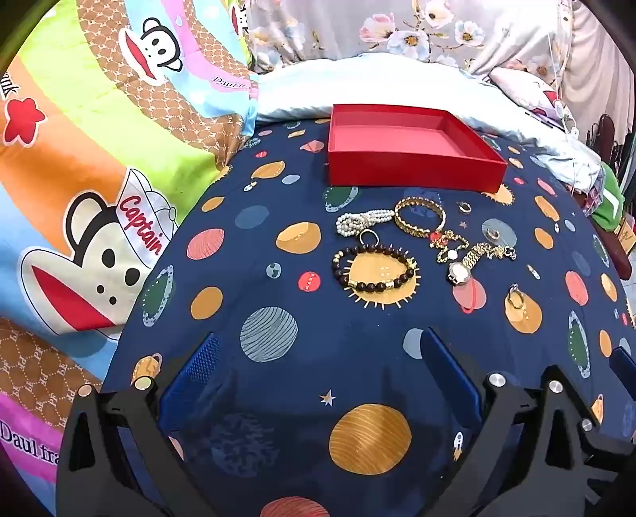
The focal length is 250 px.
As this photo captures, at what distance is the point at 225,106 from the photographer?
0.416m

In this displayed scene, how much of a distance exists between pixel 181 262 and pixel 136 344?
103mm

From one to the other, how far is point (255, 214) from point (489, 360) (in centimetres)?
27.9

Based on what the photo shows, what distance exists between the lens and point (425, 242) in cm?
22.9

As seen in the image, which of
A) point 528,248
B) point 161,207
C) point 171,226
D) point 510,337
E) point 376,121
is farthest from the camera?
point 376,121

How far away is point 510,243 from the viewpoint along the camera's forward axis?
0.215 meters

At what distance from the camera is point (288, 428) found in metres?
0.135

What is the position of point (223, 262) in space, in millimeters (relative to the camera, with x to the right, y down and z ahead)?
(-95, 4, 233)

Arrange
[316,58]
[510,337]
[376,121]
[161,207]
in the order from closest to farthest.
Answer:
1. [510,337]
2. [161,207]
3. [376,121]
4. [316,58]

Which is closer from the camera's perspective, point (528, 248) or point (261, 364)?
point (261, 364)

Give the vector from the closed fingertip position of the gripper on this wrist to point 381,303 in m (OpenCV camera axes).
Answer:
(0.051, 0.002, 0.061)

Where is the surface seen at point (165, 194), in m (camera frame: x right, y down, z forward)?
(-0.195, -0.082, 0.262)

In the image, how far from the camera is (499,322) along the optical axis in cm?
16.4

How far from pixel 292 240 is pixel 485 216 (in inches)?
9.19

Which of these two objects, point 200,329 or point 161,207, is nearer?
point 200,329

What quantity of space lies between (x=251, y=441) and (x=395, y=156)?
0.302 metres

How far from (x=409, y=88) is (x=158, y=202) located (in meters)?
0.715

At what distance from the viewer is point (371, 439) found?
12.5 cm

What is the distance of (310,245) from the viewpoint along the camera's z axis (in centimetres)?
23.7

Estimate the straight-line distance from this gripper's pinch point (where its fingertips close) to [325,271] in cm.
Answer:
8.9

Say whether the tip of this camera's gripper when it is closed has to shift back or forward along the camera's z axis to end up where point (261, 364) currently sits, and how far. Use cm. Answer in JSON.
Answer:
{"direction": "forward", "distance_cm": 3.6}

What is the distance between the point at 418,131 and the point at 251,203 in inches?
13.92

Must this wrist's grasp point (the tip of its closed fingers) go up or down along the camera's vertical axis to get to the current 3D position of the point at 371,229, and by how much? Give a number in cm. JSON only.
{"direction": "up", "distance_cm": 6.5}

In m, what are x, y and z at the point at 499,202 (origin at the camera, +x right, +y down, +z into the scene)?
(0.246, -0.076, 0.259)

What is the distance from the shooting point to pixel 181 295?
0.690ft

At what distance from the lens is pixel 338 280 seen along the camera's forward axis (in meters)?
0.208
